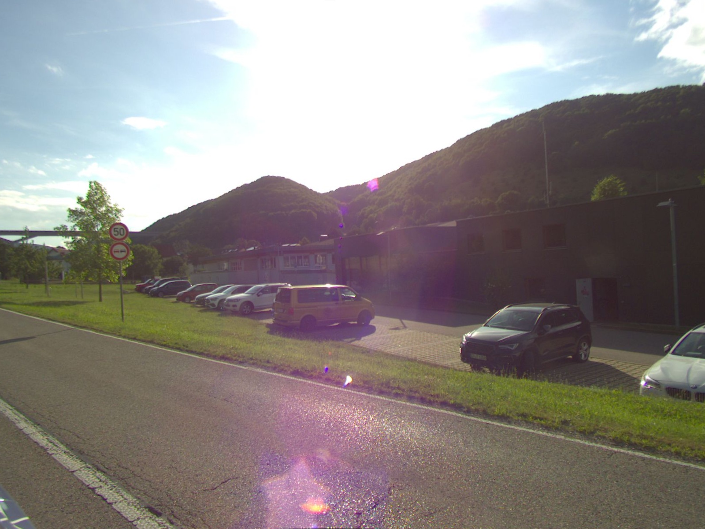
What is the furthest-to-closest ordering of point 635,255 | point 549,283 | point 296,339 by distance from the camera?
point 549,283 > point 635,255 > point 296,339

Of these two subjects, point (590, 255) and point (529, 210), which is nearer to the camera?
point (590, 255)

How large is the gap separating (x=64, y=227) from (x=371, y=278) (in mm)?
21066

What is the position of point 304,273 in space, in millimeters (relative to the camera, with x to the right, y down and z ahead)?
(-5639, 970, 51531)

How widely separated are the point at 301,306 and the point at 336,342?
127 inches

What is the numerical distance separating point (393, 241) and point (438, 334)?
15.7m

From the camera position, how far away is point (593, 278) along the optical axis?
71.9 feet

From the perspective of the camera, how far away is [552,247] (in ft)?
86.3

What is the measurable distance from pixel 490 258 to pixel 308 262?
34835 millimetres

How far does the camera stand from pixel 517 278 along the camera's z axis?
2524 cm

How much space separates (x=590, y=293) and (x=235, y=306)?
61.8ft

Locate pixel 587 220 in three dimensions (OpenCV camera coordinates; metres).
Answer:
(11.44, -2.11, 22.02)

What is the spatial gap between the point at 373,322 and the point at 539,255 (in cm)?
982

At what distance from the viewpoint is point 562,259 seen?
23170mm

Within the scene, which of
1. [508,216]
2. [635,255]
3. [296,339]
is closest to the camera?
[296,339]

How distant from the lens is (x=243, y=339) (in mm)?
12265

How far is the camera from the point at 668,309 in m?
19.6

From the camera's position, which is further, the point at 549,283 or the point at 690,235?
the point at 549,283

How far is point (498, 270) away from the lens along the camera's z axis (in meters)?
24.6

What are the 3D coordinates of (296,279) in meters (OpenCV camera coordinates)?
(-6.81, 1.81, 53.08)

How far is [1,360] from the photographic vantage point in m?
7.36

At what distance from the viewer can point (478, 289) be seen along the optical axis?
27538 millimetres

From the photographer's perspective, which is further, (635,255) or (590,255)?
(590,255)
